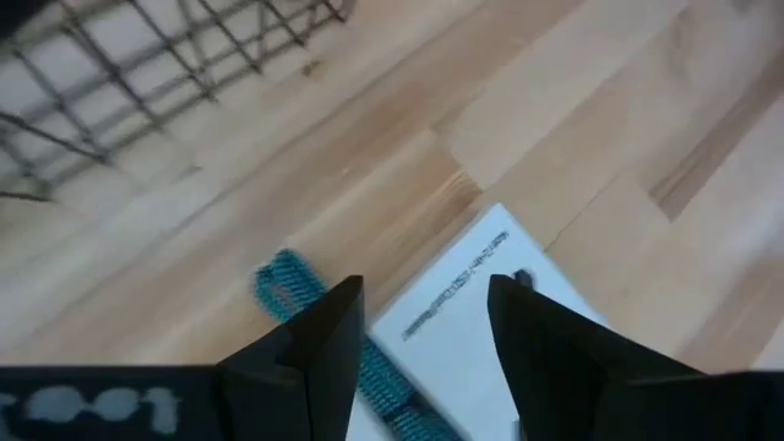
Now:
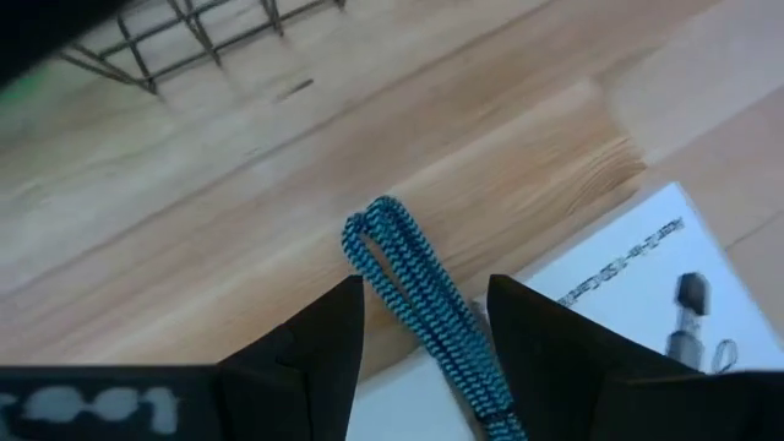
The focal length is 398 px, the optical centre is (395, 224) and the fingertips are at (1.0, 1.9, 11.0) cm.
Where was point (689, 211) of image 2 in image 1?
[512, 223]
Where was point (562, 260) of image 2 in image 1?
[425, 279]
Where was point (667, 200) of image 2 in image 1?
[495, 217]
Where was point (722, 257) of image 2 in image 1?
[543, 256]
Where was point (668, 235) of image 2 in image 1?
[499, 244]
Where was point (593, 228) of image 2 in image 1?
[447, 247]
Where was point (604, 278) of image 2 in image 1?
[456, 287]
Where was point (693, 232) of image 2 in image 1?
[519, 239]
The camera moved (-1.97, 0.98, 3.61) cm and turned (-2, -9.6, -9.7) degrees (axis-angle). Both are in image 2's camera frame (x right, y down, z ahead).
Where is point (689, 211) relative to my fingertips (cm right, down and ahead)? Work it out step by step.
Same point in image 1: (512, 223)
Lens distortion: small
Without the rotation = (512, 223) rotated by (2, 9.6, 9.7) degrees = (588, 236)
Parallax in x = 588 - 689 = -101 px
Pixels from centre = 588 - 395 = 193 px
Depth = (focal length · move right - pixels from centre · move ahead) / parallax = (398 · (-1.97) - 193 · 3.61) / (-101) = (-784.06 - 696.73) / (-101) = -1480.79 / (-101) = 14.7 cm
Right of the camera = (x - centre x) · depth / focal length = (689 - 395) · 14.7 / 398 = 10.9 cm
Down from the camera = (y - centre y) · depth / focal length = (211 - 224) · 14.7 / 398 = -0.5 cm
Offset = (right, down, depth) - fingertips = (10.9, -0.5, 14.7) - (1.0, 1.9, 11.0) = (9.9, -2.4, 3.7) cm
Between the fingers? no
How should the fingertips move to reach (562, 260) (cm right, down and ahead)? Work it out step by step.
Same point in image 1: (425, 279)
Lens distortion: small
Without the rotation = (425, 279) rotated by (2, 9.6, 9.7) degrees = (484, 276)
Parallax in x = 484 - 562 = -78 px
Pixels from centre = 484 - 395 = 89 px
Depth = (focal length · move right - pixels from centre · move ahead) / parallax = (398 · (-1.97) - 89 · 3.61) / (-78) = (-784.06 - 321.29) / (-78) = -1105.35 / (-78) = 14.2 cm
Right of the camera = (x - centre x) · depth / focal length = (562 - 395) · 14.2 / 398 = 6.0 cm
Down from the camera = (y - centre y) · depth / focal length = (260 - 224) · 14.2 / 398 = 1.3 cm
Offset = (right, down, depth) - fingertips = (6.0, 1.3, 14.2) - (1.0, 1.9, 11.0) = (5.0, -0.6, 3.2) cm
Between the fingers? no
